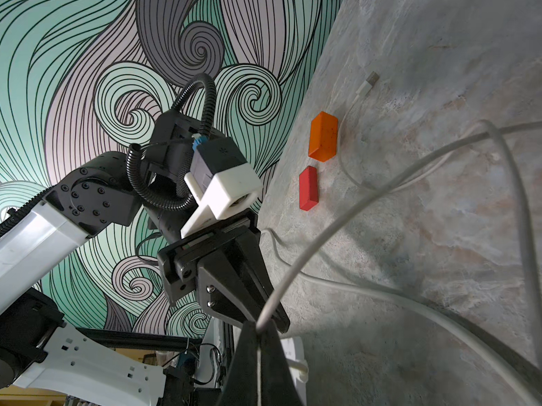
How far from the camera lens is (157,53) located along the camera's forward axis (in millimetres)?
458

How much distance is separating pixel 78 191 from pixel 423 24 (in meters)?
0.37

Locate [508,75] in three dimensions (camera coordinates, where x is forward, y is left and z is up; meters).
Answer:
(0.164, -0.156, 0.079)

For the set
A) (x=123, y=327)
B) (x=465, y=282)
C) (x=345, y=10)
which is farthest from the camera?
(x=123, y=327)

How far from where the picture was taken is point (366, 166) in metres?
0.26

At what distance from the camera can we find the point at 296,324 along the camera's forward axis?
12.30 inches

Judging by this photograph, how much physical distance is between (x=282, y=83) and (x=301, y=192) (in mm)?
295

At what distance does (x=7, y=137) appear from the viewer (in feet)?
1.50

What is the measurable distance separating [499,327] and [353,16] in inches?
16.26

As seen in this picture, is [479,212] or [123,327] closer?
[479,212]

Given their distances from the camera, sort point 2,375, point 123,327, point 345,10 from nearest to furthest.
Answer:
point 2,375 → point 345,10 → point 123,327

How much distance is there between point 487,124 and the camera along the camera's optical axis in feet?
0.55

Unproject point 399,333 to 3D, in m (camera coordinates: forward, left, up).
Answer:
(0.190, -0.099, -0.095)

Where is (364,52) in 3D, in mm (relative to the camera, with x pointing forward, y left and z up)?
(325, -125, 191)

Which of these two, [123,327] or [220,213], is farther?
[123,327]

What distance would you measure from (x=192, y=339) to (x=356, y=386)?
763mm

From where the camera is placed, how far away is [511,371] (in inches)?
5.21

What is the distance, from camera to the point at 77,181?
219mm

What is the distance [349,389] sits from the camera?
0.721 feet

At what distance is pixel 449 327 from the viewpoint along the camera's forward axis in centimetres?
16.1

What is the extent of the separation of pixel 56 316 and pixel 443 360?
0.48m

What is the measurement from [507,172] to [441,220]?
1.79 inches

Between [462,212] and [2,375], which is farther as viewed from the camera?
[2,375]
